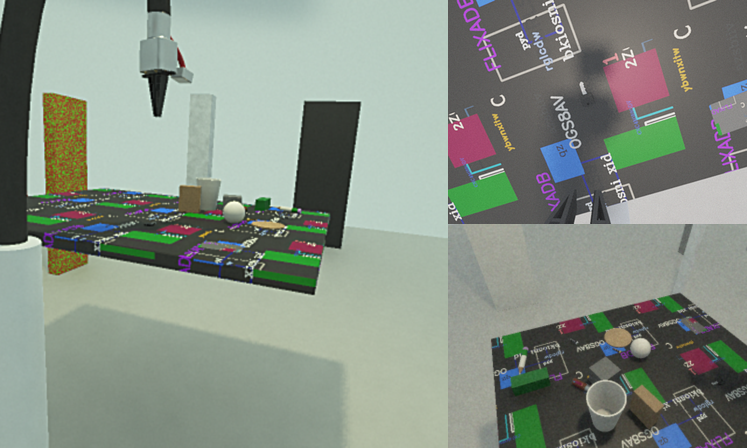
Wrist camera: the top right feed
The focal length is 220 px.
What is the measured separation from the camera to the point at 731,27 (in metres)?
0.314

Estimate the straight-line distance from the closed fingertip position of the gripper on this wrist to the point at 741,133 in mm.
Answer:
341

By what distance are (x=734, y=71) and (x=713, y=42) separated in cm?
5.5

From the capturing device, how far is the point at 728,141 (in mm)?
349

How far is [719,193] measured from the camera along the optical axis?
1.169 meters

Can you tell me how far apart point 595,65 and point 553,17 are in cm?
9.5

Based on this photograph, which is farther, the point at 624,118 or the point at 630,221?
the point at 630,221

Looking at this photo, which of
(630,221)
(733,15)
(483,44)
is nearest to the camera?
(733,15)

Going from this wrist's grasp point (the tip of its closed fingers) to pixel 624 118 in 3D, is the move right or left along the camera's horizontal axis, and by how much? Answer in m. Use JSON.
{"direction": "right", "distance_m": 0.049}

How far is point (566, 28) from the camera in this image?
1.070 feet

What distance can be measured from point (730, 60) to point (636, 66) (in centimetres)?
13.9

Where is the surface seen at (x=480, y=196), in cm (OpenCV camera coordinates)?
(-21.2, 15.3, 39.5)

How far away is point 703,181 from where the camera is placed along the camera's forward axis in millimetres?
1160

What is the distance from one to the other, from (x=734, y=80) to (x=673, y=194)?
3.314 feet

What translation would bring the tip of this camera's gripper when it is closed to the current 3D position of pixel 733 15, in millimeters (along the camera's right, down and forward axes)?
(201, -177, 213)

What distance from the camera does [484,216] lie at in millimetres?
403

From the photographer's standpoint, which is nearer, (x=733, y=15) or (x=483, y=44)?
(x=733, y=15)

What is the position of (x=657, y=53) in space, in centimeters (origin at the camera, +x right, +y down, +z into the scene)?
(9.1, -8.8, 32.7)

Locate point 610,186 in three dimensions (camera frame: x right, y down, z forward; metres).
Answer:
(0.023, 0.130, 0.377)

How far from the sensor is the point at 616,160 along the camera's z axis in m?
0.366

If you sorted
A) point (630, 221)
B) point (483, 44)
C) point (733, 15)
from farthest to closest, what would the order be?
point (630, 221) > point (483, 44) > point (733, 15)

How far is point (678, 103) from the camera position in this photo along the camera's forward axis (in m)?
0.340

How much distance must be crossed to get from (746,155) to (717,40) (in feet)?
0.628

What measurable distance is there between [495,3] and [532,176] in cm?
28.4

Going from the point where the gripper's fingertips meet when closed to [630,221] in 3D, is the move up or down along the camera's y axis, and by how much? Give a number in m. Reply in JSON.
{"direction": "down", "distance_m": 0.581}

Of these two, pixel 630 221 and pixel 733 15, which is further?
pixel 630 221

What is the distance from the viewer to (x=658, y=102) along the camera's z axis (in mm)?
342
